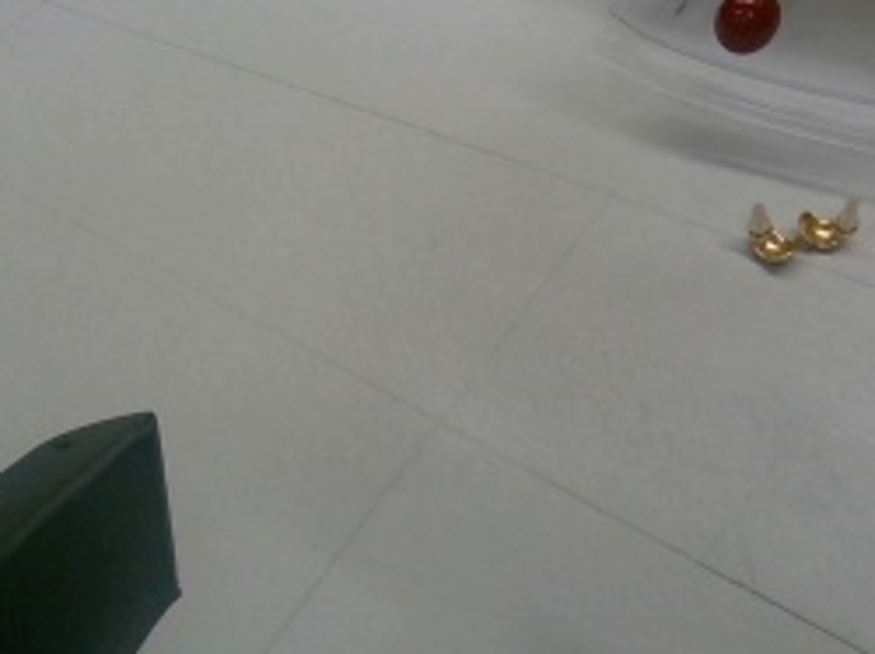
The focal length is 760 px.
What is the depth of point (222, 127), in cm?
28.4
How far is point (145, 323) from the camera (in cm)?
24.0
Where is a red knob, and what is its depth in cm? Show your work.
Pixel: (750, 15)
Edge pixels: (715, 20), (778, 20)
Apparent size = 778 − 715 = 63 px
Physical size ≈ 1.6 cm
Depth = focal length × physical size ÷ apparent size = 760 × 1.6 ÷ 63 = 19.3 cm
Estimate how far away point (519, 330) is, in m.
0.215
